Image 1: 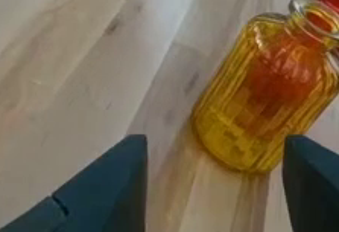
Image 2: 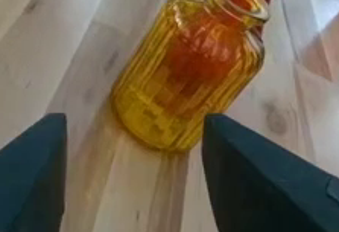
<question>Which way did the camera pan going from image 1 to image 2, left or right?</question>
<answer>Right</answer>
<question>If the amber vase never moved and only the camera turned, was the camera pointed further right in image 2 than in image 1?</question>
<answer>Yes</answer>
